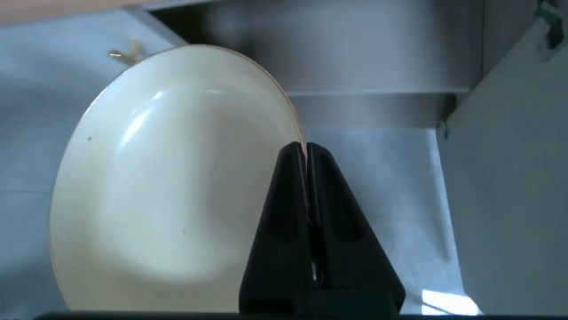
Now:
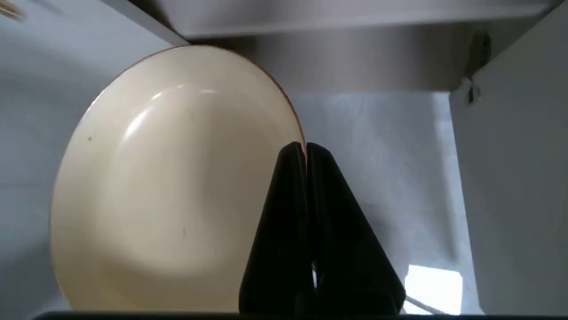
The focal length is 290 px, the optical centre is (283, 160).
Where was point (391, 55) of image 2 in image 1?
[391, 101]
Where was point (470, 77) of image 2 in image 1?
[445, 121]
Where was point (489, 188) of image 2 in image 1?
[459, 198]
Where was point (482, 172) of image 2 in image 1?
[455, 187]
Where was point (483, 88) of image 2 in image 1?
[452, 129]
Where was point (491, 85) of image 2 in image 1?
[455, 127]
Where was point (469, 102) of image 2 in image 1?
[446, 138]
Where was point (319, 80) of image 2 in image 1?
[337, 118]
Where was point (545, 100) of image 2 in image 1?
[476, 138]
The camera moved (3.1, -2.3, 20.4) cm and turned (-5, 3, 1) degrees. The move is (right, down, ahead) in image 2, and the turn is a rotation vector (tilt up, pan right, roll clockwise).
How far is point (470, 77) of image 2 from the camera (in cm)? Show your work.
In image 1: (445, 121)
Lens distortion: small
With the camera's turn undone = (445, 121) rotated by (5, -3, -1) degrees = (427, 94)
Parallax in x = 427 - 470 = -43 px
Pixels from centre = 427 - 283 = 144 px
Depth = (focal length * move right - pixels from centre * move ahead) / parallax = (290 * 3.1 - 144 * 20.4) / (-43) = (899 - 2937.6) / (-43) = -2038.6 / (-43) = 47.4 cm
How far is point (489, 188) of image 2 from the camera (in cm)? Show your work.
In image 1: (459, 198)
Lens distortion: small
With the camera's turn undone = (459, 198) rotated by (5, -3, -1) degrees = (438, 169)
Parallax in x = 438 - 489 = -51 px
Pixels from centre = 438 - 283 = 155 px
Depth = (focal length * move right - pixels from centre * move ahead) / parallax = (290 * 3.1 - 155 * 20.4) / (-51) = (899 - 3162) / (-51) = -2263 / (-51) = 44.4 cm
